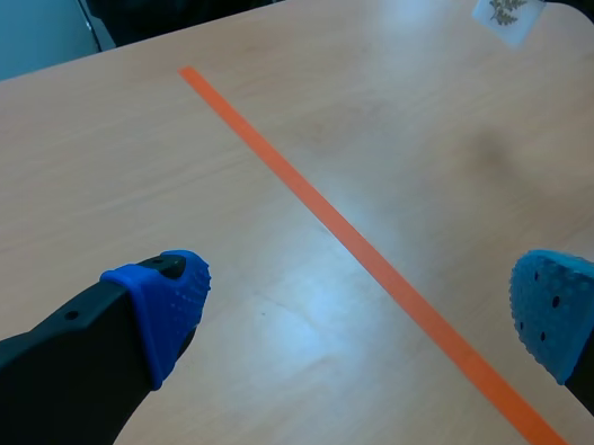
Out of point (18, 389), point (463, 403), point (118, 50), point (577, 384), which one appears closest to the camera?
point (18, 389)

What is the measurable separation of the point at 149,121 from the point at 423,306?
34.4 cm

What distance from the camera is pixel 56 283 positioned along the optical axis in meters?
0.358

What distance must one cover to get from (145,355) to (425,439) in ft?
0.774

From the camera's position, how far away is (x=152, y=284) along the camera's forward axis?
0.096 meters

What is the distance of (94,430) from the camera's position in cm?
8.2

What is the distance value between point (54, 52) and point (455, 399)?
1060 millimetres

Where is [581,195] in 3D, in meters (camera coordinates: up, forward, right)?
(0.026, 0.410, 0.274)

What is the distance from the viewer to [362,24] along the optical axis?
62.2cm

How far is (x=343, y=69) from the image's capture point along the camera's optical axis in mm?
550

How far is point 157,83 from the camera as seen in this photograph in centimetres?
53.5

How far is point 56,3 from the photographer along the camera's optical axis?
3.095 ft

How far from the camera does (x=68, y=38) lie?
991 mm

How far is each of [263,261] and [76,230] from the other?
167 millimetres

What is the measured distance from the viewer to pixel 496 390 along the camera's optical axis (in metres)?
0.289

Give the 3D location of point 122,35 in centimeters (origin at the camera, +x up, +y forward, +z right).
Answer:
(36.1, 89.7, -33.6)

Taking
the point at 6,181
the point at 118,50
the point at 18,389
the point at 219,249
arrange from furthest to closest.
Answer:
the point at 118,50, the point at 6,181, the point at 219,249, the point at 18,389

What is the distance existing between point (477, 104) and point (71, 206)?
1.434ft

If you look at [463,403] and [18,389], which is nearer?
[18,389]

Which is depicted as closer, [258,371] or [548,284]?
[548,284]

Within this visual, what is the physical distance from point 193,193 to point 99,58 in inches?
11.00

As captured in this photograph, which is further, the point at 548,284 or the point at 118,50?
the point at 118,50

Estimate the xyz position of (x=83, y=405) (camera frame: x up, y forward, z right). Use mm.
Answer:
(-33, 80, -38)
